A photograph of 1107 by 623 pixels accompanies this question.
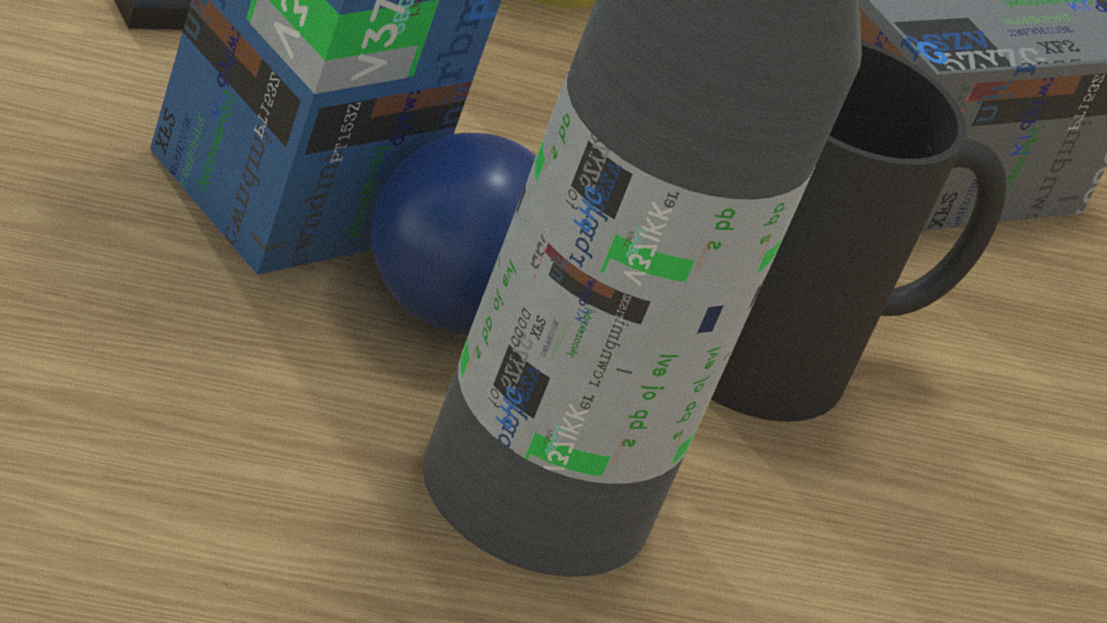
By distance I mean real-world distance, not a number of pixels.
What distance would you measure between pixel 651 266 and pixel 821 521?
0.168 m

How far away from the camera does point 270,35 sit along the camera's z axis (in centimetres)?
94.6

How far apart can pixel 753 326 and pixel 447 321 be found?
0.103 m

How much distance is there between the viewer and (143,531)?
868mm

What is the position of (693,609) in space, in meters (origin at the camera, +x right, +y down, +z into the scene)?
(0.043, 0.093, 0.916)

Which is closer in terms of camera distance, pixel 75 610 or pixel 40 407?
pixel 75 610

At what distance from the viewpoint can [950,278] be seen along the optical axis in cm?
102.8

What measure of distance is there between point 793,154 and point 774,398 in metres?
0.190

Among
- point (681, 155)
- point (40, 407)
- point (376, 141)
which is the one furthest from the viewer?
point (376, 141)

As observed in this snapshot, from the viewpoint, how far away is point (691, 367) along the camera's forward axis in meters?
0.866

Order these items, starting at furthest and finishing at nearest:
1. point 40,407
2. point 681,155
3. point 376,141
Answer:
point 376,141, point 40,407, point 681,155

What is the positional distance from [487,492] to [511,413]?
3.1 cm

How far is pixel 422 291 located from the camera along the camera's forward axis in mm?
954

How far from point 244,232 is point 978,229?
25.2 centimetres

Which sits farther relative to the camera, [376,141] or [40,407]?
[376,141]

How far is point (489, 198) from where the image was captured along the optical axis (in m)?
0.945

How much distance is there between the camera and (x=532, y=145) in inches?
42.89

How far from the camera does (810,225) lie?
3.134 ft

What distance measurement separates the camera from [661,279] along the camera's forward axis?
0.838 meters

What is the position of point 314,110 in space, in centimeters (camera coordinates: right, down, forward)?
(-7.6, -6.4, 93.9)

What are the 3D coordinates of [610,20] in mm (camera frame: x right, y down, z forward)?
(16, -80, 814)

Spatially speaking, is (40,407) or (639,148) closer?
(639,148)

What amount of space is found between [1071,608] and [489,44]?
322 millimetres
